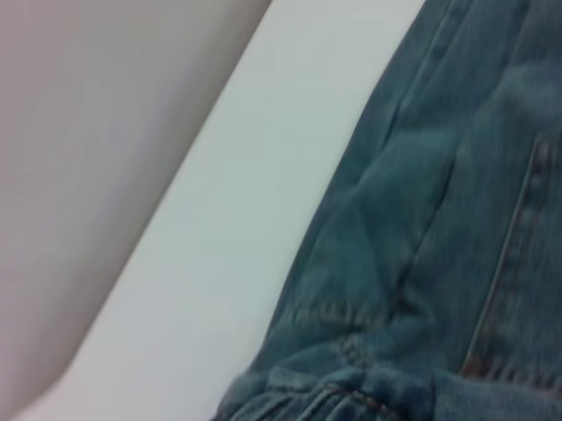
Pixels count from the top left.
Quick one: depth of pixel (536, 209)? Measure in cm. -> 29 centimetres
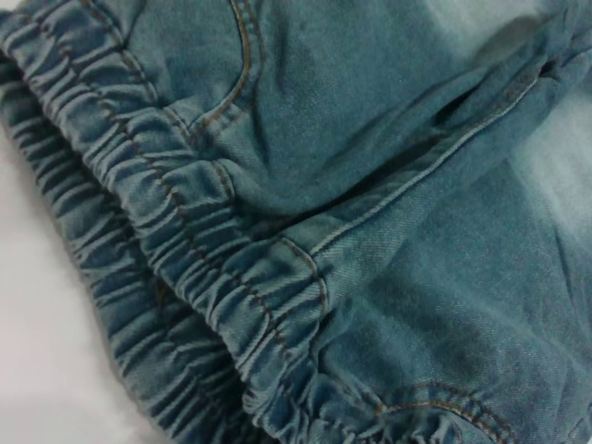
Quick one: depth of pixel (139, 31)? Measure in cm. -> 21 centimetres
